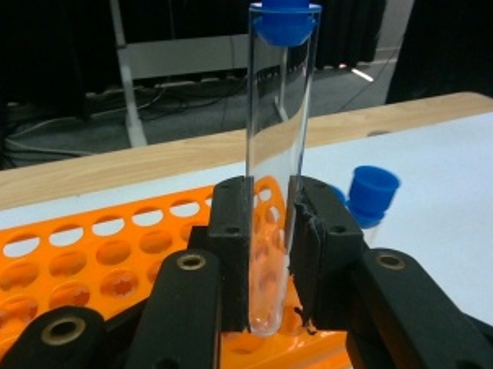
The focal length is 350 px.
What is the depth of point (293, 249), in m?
0.087
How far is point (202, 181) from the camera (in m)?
0.319
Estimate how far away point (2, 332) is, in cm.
14.9
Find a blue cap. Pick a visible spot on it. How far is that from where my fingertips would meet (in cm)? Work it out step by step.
Where the fingertips would meet: pixel (268, 216), depth ≈ 11.2 cm
Blue cap: pixel (376, 182), depth ≈ 12.3 cm
Ahead = object depth - fingertip depth = 12.3 - 11.2 = 1.1 cm
Right of the fingertips ≈ 3.9 cm
Down from the fingertips ≈ -1.1 cm
Total distance = √(ahead² + right² + down²) = √(1.1² + 3.9² + (-1.1)²) = 4.2 cm
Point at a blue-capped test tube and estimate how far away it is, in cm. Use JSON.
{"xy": [285, 20], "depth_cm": 5.9}
